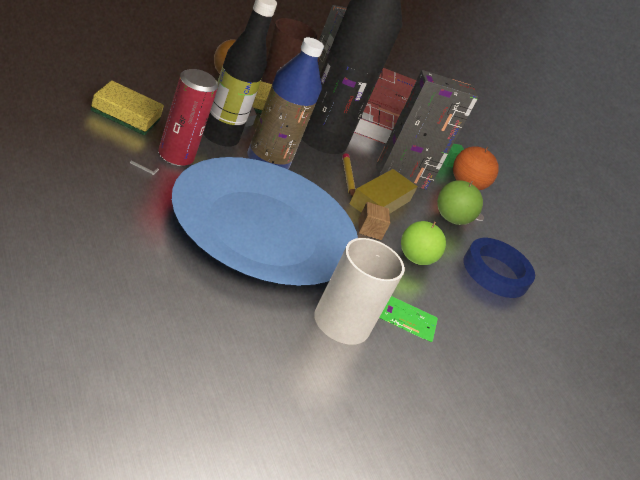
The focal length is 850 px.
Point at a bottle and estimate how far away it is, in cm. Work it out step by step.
Position in the image: (240, 78)
Edges: (223, 64), (261, 77)
Size in the image = √((261 - 223)² + (77 - 64)²) = 40 px
True size ≈ 5.9 cm
Depth = focal length · true size / size in the image = 850 · 5.9 / 40 = 125.4 cm
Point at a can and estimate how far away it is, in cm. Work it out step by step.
Position in the image: (187, 117)
Edges: (172, 164), (202, 71)
Size in the image = √((202 - 172)² + (164 - 71)²) = 98 px
True size ≈ 13.9 cm
Depth = focal length · true size / size in the image = 850 · 13.9 / 98 = 120.6 cm
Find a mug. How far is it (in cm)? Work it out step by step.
Position in the image: (358, 290)
Edges: (335, 339), (382, 244)
Size in the image = √((382 - 335)² + (339 - 244)²) = 106 px
True size ≈ 13.1 cm
Depth = focal length · true size / size in the image = 850 · 13.1 / 106 = 105.0 cm
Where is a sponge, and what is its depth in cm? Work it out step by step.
Position in the image: (127, 107)
Edges: (96, 93), (157, 122)
Size in the image = √((157 - 96)² + (122 - 93)²) = 68 px
True size ≈ 9.6 cm
Depth = focal length · true size / size in the image = 850 · 9.6 / 68 = 120.0 cm
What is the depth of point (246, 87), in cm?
123.8
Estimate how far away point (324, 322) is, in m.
1.048
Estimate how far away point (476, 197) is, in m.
1.326
